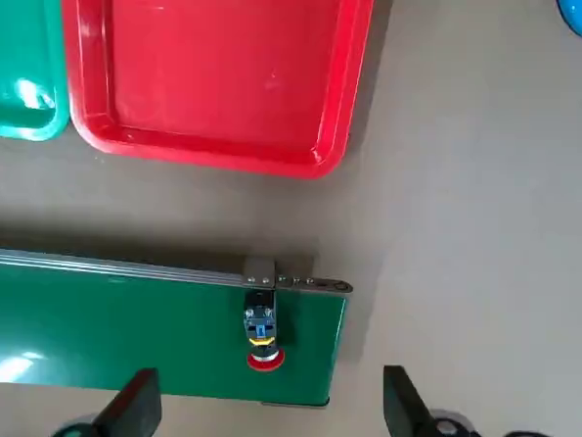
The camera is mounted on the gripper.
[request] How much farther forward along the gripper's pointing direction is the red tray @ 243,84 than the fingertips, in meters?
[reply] Approximately 0.239 meters.
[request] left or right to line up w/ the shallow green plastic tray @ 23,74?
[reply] Looks like left.
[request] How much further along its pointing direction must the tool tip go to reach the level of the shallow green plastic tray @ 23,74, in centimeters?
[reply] The shallow green plastic tray @ 23,74 is 23.0 centimeters ahead.
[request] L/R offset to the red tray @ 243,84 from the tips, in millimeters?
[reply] Roughly 44 millimeters left.
